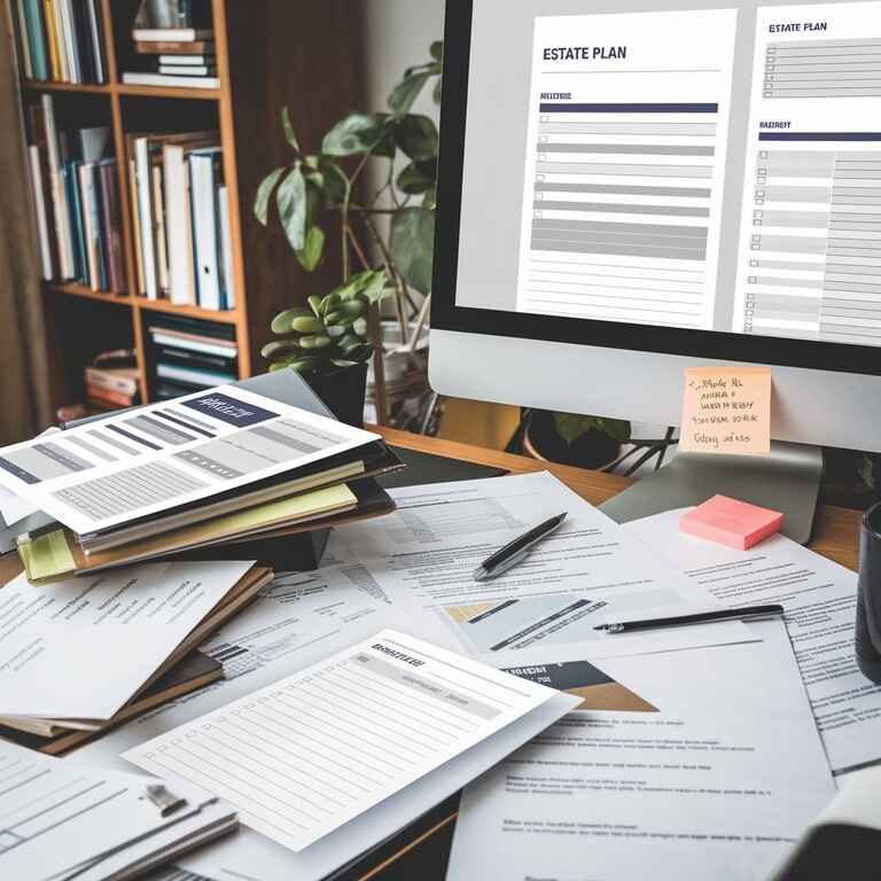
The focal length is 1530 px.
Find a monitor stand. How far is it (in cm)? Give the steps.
Location: (733, 481)
Endpoints: (600, 506), (818, 481)
Size in the image = √((818 - 600)² + (506 - 481)²) = 219 px
Actual size ≈ 19.0 cm
Distance from the camera = focal length × actual size / size in the image = 1530 × 19.0 / 219 = 132.7 cm
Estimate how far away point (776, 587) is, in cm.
115.9
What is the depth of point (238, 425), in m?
1.250
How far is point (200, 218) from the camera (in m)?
2.298
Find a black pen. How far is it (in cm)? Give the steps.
Location: (695, 618)
Endpoints: (594, 628), (782, 609)
Size in the image = √((782 - 594)² + (628 - 609)²) = 189 px
Actual size ≈ 13.7 cm
Distance from the camera = focal length × actual size / size in the image = 1530 × 13.7 / 189 = 110.9 cm
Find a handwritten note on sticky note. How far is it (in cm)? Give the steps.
Location: (726, 411)
Endpoints: (680, 430), (770, 394)
Size in the image = √((770 - 680)² + (430 - 394)²) = 97 px
Actual size ≈ 7.8 cm
Distance from the camera = focal length × actual size / size in the image = 1530 × 7.8 / 97 = 123.0 cm
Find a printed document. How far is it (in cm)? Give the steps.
Location: (341, 733)
Endpoints: (124, 757), (554, 692)
Size in the image = √((554 - 124)² + (757 - 692)²) = 435 px
Actual size ≈ 27.7 cm
Distance from the camera = focal length × actual size / size in the image = 1530 × 27.7 / 435 = 97.4 cm
